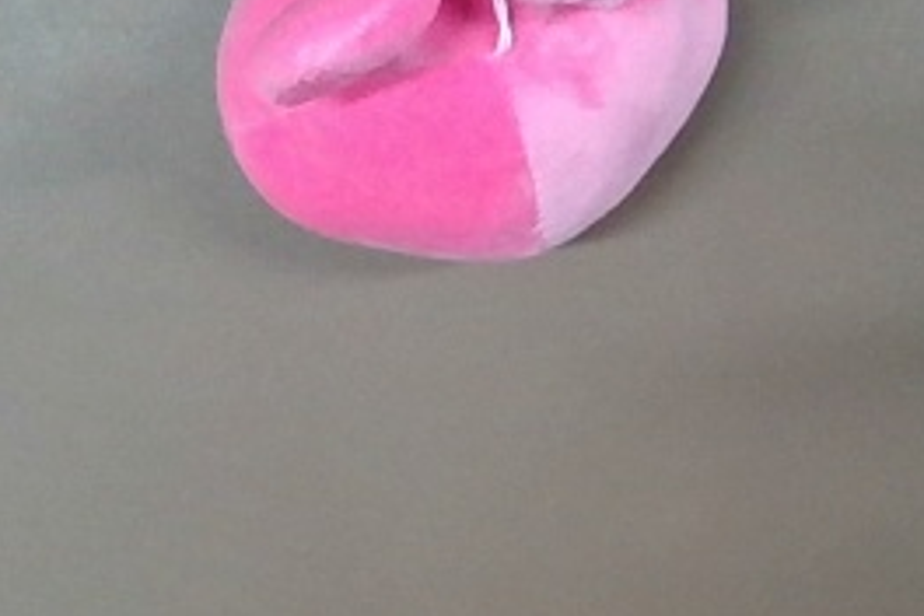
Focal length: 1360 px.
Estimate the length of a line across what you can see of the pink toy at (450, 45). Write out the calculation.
Actual size ≈ 17.2 cm
Edges: (222, 45), (726, 45)
Size in pixels = 726 − 222 = 504 px
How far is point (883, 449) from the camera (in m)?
0.568
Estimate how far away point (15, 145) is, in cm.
55.2
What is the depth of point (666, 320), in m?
0.558
